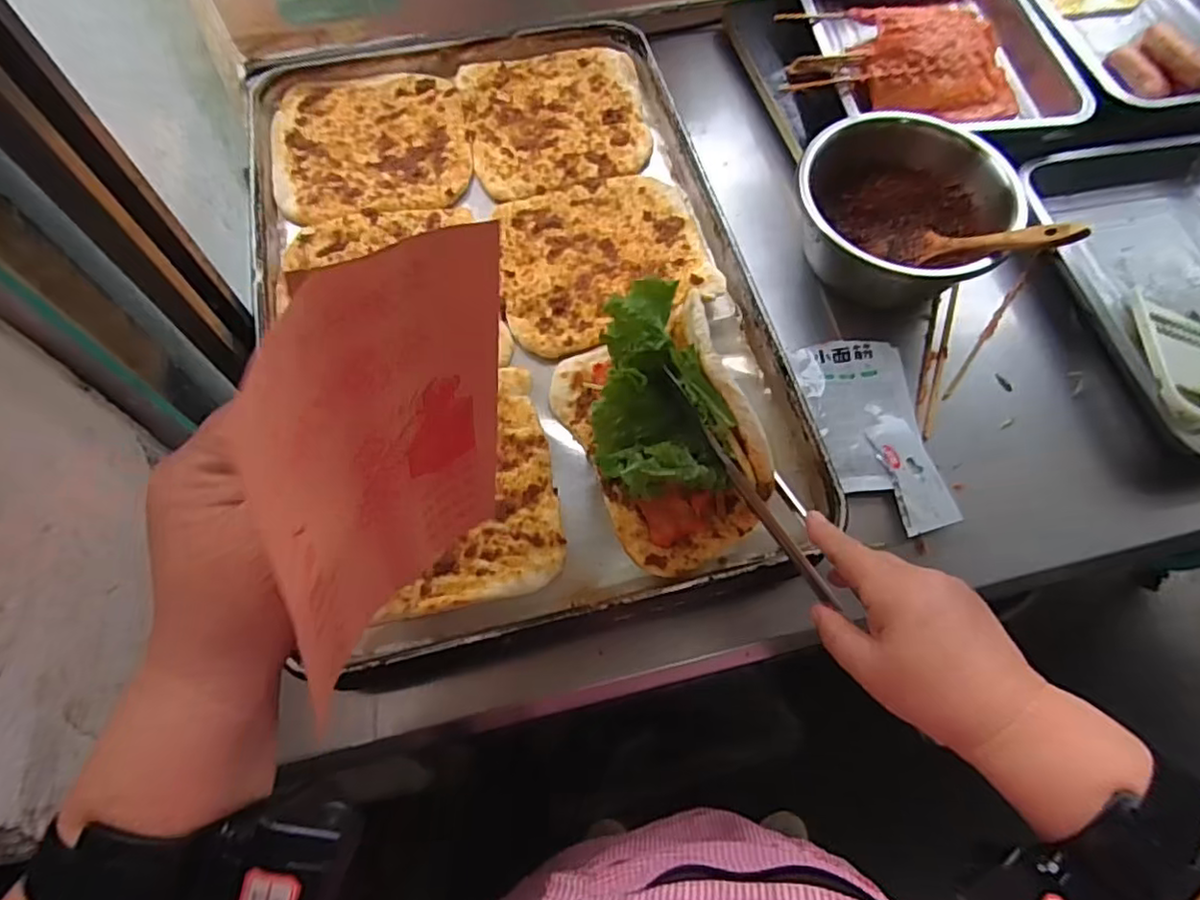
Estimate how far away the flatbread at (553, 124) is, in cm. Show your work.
Edges: (469, 137), (642, 100)
True size ≈ 17.8 cm
Apparent size = √((642 - 469)² + (137 - 100)²) = 177 px
Focal length ≈ 640 px
Depth = focal length · true size / apparent size = 640 · 17.8 / 177 = 64.4 cm
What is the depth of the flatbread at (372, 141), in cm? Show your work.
Edges: (272, 150), (471, 150)
True size ≈ 19.6 cm
Apparent size = 471 - 272 = 199 px
Depth = focal length · true size / apparent size = 640 · 19.6 / 199 = 63.0 cm
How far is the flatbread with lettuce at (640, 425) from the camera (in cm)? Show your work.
Edges: (611, 297), (737, 543)
True size ≈ 19.5 cm
Apparent size = √((737 - 611)² + (543 - 297)²) = 276 px
Depth = focal length · true size / apparent size = 640 · 19.5 / 276 = 45.2 cm
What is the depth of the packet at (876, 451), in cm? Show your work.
Edges: (838, 341), (915, 538)
True size ≈ 18.4 cm
Apparent size = √((915 - 838)² + (538 - 341)²) = 212 px
Depth = focal length · true size / apparent size = 640 · 18.4 / 212 = 55.5 cm
